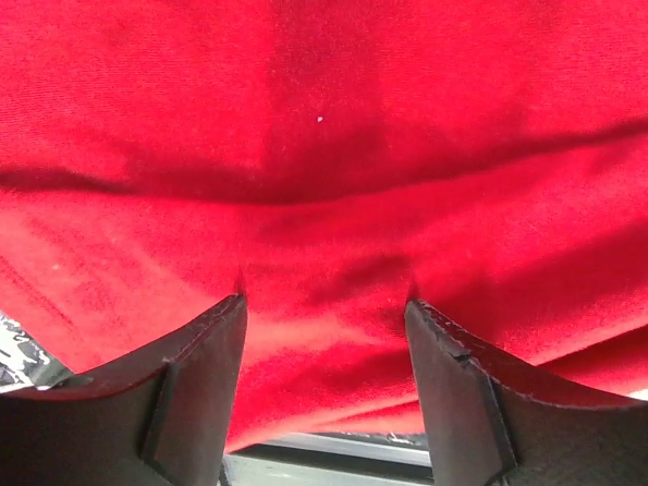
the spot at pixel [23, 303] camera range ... 18.3cm
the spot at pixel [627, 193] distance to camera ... 11.6cm
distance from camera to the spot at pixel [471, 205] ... 12.7cm
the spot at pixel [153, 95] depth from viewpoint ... 12.7cm
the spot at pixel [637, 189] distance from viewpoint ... 11.5cm
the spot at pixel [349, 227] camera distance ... 13.7cm
